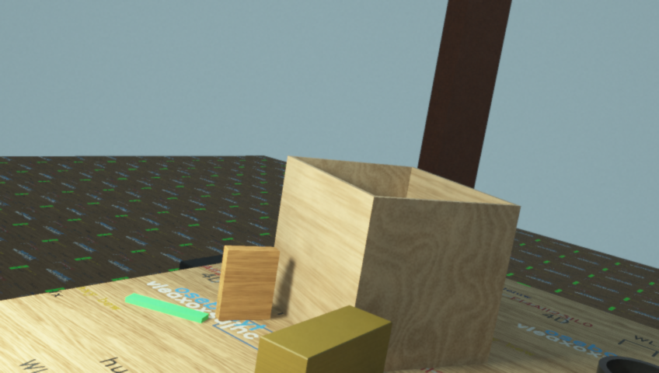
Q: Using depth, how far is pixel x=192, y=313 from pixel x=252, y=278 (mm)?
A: 73 millimeters
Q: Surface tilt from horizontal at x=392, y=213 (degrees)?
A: 90°
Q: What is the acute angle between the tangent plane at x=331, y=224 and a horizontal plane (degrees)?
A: 90°
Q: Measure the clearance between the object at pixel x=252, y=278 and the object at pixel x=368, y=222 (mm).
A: 23 millimeters
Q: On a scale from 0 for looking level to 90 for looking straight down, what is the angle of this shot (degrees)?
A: 10°
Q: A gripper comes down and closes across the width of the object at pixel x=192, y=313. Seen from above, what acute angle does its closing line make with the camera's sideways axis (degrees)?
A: 75°
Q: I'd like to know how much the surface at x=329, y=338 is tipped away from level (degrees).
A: 0°
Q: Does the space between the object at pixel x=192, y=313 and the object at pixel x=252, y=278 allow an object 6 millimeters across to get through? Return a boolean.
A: true
